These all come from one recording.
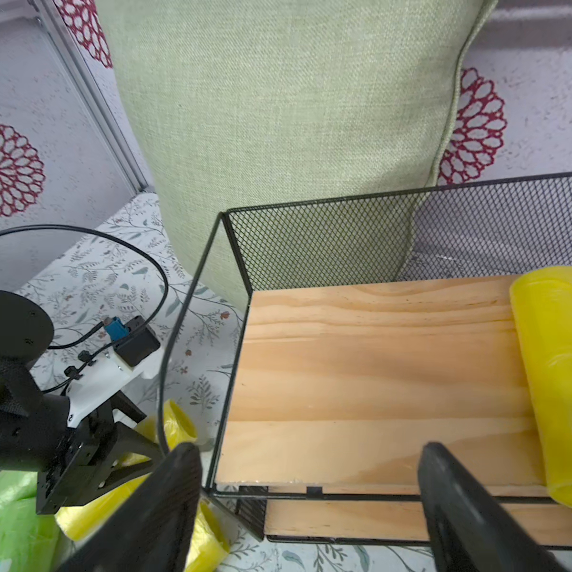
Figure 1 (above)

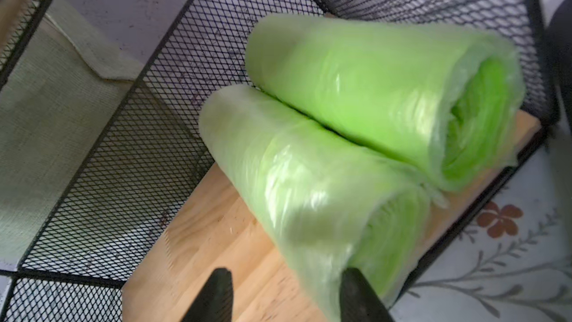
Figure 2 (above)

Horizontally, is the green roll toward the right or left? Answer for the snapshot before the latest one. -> left
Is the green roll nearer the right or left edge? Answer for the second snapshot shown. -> right
